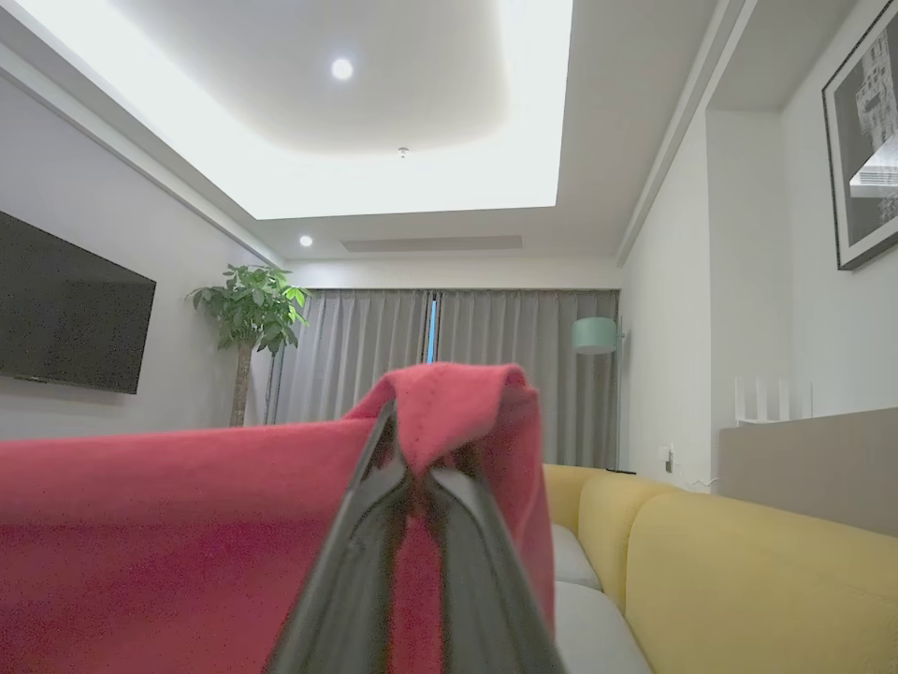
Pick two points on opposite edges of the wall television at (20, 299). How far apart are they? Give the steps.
Real size ≈ 70.7 cm
Endpoints: (3, 375), (38, 229)
Size in the image = √((38 - 3)² + (375 - 229)²) = 150 px
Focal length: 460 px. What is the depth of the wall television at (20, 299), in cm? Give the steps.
Distance from the camera = focal length · real size / size in the image = 460 · 70.7 / 150 = 216.8 cm
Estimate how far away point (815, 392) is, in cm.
143.6
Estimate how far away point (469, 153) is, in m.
2.67
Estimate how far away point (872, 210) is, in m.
1.16
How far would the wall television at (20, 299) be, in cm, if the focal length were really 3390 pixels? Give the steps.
Distance from the camera = focal length · real size / size in the image = 3390 · 70.7 / 150 = 1597.8 cm
